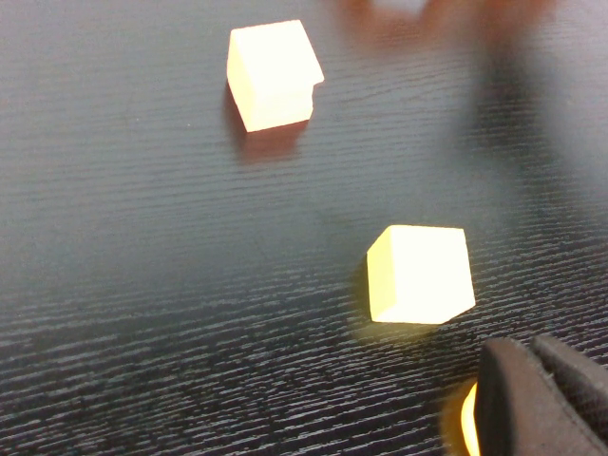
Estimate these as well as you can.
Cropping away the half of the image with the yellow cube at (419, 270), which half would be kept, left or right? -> left
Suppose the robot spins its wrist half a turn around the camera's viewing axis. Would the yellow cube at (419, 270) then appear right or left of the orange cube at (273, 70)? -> left
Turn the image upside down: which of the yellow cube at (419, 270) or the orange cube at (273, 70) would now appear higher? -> the yellow cube
